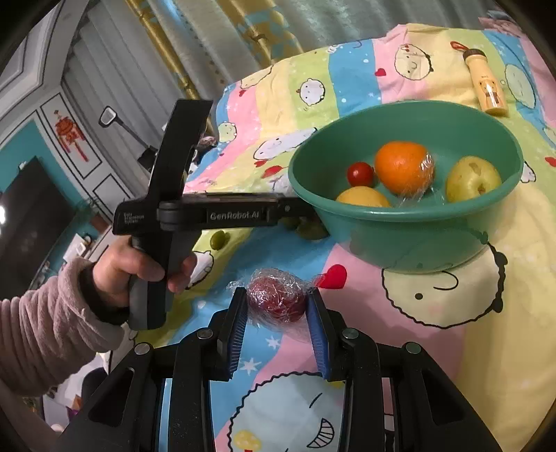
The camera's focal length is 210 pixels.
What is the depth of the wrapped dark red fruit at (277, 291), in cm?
11.8
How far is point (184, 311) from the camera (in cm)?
21.9
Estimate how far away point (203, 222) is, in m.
0.132
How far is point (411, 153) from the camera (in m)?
0.156
